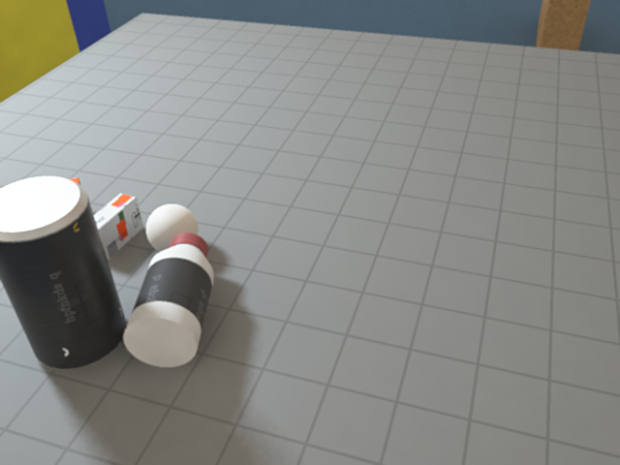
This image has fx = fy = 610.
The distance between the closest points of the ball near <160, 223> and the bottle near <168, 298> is 7 mm.
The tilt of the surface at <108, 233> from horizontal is 90 degrees.
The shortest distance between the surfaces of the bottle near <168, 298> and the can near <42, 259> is 11 mm.
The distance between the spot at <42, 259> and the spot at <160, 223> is 140 mm.
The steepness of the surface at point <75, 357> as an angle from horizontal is 90 degrees.
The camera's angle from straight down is 52 degrees.
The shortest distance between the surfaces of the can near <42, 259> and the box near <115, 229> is 54 mm.
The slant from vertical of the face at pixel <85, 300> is 0 degrees.
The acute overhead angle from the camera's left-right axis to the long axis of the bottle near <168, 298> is 88 degrees.
